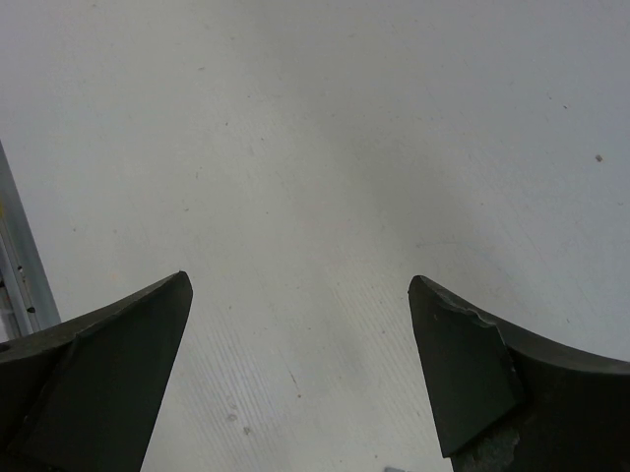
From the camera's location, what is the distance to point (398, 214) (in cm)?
33.2

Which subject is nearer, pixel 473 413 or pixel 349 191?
pixel 473 413

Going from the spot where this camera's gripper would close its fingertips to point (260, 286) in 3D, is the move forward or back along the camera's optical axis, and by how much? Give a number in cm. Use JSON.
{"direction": "forward", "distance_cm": 17.3}

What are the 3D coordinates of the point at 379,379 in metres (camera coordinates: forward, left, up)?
(0.302, -0.050, -0.108)

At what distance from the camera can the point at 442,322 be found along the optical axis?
0.374ft

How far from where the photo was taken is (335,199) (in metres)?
0.34

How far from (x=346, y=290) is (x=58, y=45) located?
381mm

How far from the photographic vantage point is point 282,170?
1.136ft

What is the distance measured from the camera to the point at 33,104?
1.225 feet

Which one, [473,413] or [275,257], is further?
[275,257]

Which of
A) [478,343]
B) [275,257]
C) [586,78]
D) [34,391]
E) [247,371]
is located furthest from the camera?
[586,78]

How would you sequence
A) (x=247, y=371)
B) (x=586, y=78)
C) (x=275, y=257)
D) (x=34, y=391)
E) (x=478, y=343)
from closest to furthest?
1. (x=34, y=391)
2. (x=478, y=343)
3. (x=247, y=371)
4. (x=275, y=257)
5. (x=586, y=78)

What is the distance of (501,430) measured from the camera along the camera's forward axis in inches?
3.07

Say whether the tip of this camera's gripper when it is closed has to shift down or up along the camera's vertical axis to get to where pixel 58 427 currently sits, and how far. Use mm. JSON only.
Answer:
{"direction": "down", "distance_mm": 19}

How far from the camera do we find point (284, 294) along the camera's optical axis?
0.32 meters

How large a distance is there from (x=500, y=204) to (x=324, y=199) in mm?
152

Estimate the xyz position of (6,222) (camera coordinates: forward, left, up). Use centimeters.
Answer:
(34.8, 28.2, 1.8)

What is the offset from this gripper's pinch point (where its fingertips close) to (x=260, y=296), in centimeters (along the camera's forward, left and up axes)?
(17.1, 3.9, -2.9)

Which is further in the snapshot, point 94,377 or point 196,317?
point 196,317

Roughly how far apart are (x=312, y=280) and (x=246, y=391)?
10.2 cm

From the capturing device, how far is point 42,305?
1.078ft

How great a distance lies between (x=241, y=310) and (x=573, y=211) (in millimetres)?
294

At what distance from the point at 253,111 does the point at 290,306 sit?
7.28 inches

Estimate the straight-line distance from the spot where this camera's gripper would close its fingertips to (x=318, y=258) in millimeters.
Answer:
177

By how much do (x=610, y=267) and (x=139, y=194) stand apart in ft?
1.34

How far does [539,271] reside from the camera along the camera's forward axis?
0.32 metres

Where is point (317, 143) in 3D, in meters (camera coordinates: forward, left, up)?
(0.351, -0.002, 0.090)
